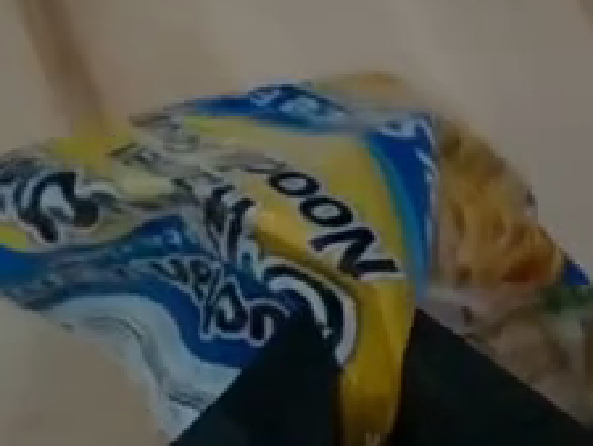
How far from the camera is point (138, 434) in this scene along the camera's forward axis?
0.202m

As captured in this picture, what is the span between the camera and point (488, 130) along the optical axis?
0.212 meters

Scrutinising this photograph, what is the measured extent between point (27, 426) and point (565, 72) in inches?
6.24

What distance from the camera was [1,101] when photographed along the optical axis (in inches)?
9.52

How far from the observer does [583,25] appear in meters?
0.216

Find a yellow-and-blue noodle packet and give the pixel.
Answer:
(230,244)

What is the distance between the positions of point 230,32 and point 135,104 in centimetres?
3.3

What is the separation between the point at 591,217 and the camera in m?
0.199

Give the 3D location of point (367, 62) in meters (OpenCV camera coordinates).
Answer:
(0.019, -0.042, 0.224)

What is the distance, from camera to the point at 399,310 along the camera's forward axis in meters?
0.093

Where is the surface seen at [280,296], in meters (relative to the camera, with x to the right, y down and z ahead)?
(-0.002, 0.008, 0.095)

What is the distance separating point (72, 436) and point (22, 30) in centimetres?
12.0

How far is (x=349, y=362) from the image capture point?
0.089 m

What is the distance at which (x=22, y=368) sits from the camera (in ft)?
0.700
